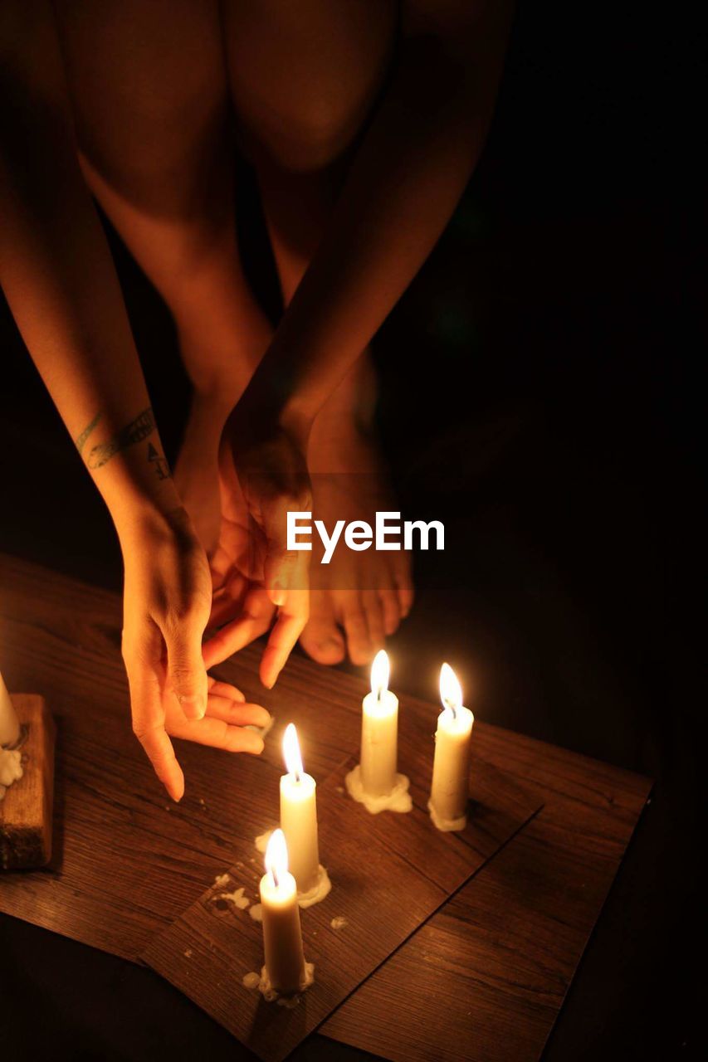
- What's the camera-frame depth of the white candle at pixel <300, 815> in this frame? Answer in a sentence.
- The estimated depth of the white candle at pixel <300, 815> from the camera is 0.93 meters.
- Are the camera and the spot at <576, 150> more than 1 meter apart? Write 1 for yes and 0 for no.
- 1
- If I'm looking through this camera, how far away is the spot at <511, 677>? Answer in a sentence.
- The distance from the camera to the spot at <511, 677> is 1.18 meters.
